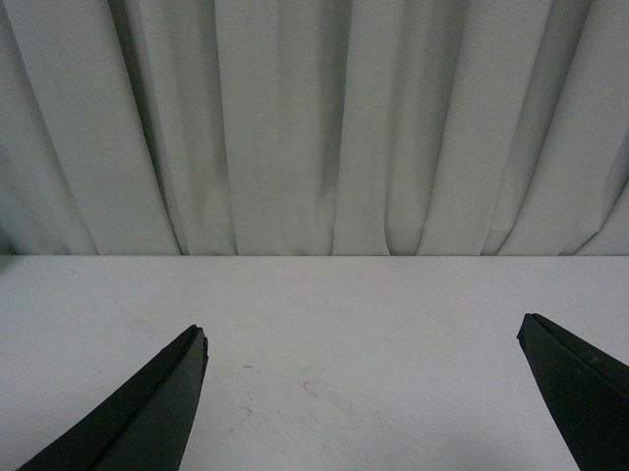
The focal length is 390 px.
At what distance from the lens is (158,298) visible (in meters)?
0.53

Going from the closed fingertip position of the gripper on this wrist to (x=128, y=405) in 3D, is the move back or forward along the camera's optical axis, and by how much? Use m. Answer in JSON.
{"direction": "back", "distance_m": 0.027}

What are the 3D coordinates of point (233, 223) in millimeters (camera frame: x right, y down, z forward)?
(-118, -25, 567)

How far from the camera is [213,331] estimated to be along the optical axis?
47.3 cm

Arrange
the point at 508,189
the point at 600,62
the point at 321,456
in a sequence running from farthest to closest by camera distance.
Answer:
the point at 508,189, the point at 600,62, the point at 321,456

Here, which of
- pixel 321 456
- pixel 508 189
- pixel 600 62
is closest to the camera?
pixel 321 456

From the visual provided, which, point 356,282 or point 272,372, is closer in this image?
point 272,372

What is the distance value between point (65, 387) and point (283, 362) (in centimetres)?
22.8

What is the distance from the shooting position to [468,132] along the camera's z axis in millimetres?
459

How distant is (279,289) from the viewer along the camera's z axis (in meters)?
0.54

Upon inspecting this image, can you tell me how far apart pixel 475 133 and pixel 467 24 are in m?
0.12

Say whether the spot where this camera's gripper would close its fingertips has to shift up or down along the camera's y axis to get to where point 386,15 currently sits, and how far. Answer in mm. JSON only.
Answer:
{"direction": "up", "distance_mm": 251}

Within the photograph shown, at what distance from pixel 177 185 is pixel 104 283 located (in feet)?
0.58

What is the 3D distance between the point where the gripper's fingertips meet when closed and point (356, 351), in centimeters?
35.9

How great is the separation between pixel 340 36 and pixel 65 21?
290 mm

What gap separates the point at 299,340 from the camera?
0.46 m

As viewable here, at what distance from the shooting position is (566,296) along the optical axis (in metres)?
0.52

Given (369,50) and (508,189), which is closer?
(369,50)

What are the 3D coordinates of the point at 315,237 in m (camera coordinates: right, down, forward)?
(0.002, -0.003, 0.586)

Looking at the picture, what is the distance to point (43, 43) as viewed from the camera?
0.42 metres

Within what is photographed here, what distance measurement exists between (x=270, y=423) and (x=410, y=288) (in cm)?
26.6

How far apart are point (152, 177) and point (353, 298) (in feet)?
1.04

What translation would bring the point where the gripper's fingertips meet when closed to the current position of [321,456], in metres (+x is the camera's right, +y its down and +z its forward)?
(-0.002, 0.165, 0.236)

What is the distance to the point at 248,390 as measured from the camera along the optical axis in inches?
15.65

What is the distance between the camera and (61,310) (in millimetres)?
505

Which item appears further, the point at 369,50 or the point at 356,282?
the point at 356,282

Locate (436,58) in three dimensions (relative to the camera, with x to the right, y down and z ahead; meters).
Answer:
(0.137, -0.205, 0.437)
